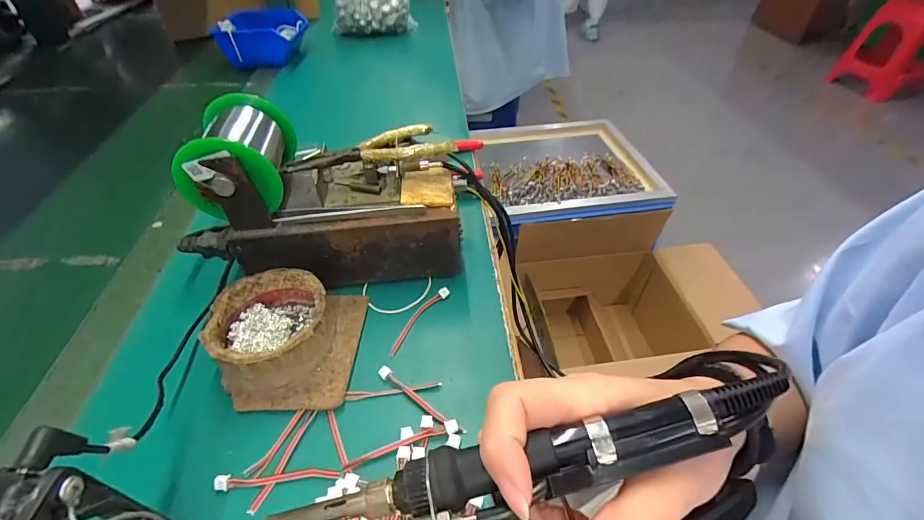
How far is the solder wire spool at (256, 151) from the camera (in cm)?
32.1
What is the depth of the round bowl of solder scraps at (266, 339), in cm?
31.3
